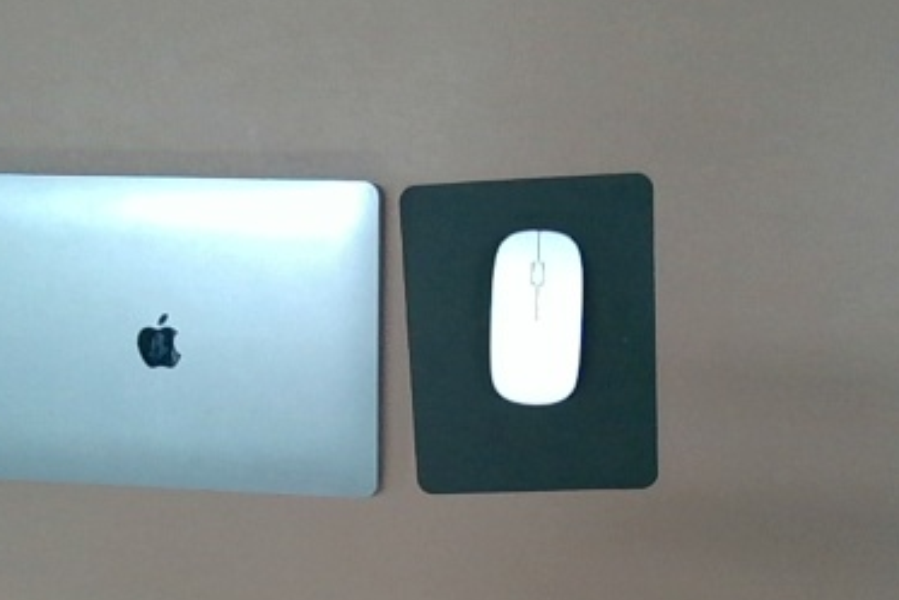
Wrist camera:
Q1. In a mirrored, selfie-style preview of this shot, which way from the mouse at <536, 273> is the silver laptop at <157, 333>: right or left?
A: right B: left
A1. A: right

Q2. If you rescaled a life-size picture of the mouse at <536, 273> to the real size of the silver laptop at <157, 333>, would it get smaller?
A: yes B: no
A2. B: no

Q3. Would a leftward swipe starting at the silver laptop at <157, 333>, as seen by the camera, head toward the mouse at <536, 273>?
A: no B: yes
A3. A: no

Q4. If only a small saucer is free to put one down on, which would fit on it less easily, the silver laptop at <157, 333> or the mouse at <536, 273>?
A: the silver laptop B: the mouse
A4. A: the silver laptop

